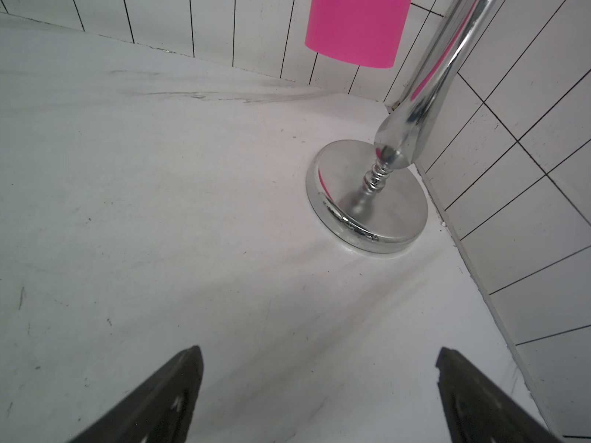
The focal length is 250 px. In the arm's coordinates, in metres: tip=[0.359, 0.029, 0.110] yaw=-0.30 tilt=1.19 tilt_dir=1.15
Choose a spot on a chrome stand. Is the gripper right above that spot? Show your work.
Chrome stand: at (366, 207)
Going straight down, the gripper lands at: (280, 398)
Gap right in the picture ≈ 0.070 m
Gap up in the picture ≈ 0.157 m
Picture right, in the arm's axes = (cos(yaw), sin(yaw)) = (cos(-0.30), sin(-0.30)) = (0.955, -0.296)
Picture up, in the arm's axes = (-sin(yaw), cos(yaw)) = (0.296, 0.955)
Move = gap right * picture right + gap up * picture up = 0.070 * (0.955, -0.296) + 0.157 * (0.296, 0.955) = (0.113, 0.129) m
Goal = tip + move = (0.359, 0.029) + (0.113, 0.129) = (0.472, 0.158) m
Length of the move = sqrt(0.113^2 + 0.129^2) = 0.171 m
Lined up (within 0.02 m)? 0.171 >= 0.02, so no
